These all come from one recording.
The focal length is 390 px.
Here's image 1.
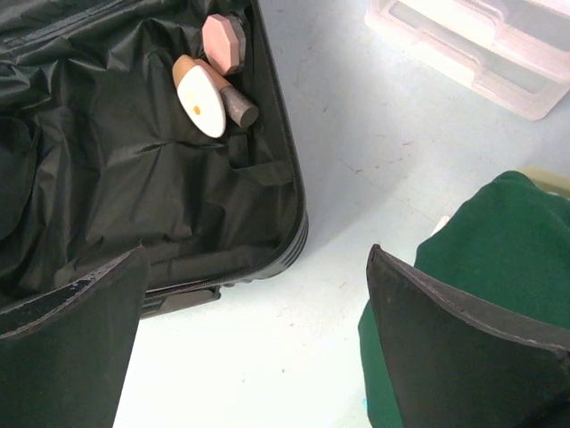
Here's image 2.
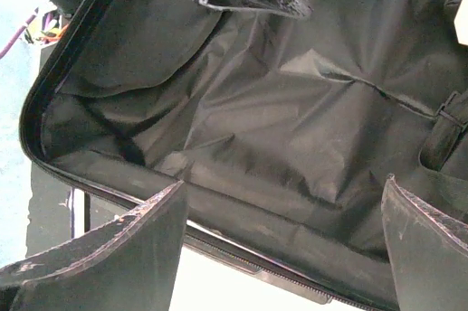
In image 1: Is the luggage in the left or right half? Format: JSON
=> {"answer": "left"}
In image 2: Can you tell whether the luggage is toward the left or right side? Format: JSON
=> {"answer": "right"}
